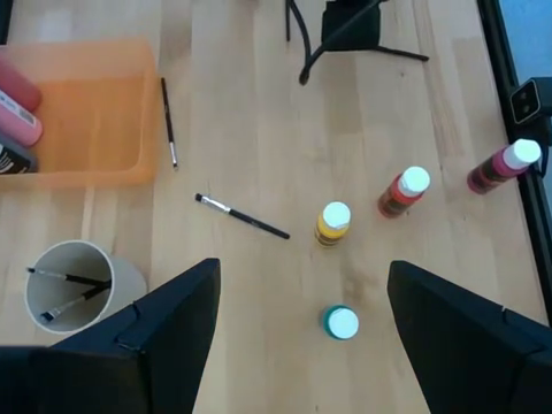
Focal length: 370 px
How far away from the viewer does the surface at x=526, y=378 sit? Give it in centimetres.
5.7 cm
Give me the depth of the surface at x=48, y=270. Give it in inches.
13.9 in
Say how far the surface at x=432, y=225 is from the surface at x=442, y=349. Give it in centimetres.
41.9 cm
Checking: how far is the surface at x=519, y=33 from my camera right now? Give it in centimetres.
149.3 cm
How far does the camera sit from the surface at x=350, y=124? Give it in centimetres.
50.6 cm
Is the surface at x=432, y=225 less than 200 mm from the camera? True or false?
False
